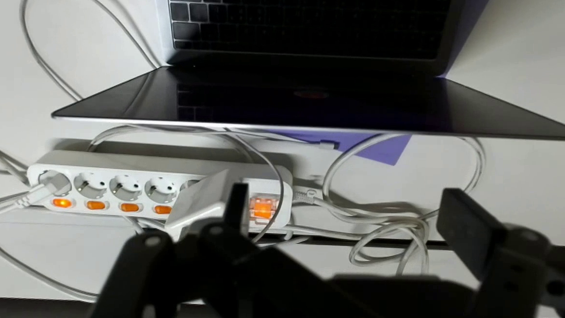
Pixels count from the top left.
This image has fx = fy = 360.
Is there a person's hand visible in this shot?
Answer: No, no hand is visible.
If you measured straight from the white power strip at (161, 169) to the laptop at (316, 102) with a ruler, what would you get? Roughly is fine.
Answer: 25 cm.
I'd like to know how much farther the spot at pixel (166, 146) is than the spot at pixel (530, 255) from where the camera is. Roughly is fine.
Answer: 35 cm.
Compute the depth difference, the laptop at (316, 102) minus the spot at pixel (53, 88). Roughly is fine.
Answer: -16 cm.
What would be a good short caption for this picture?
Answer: Robot gripper above a desk with tangled cables
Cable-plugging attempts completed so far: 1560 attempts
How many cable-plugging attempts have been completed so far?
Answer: So far, 1560 attempts have been completed.
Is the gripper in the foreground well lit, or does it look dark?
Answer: It looks very dark, almost like a black silhouette.
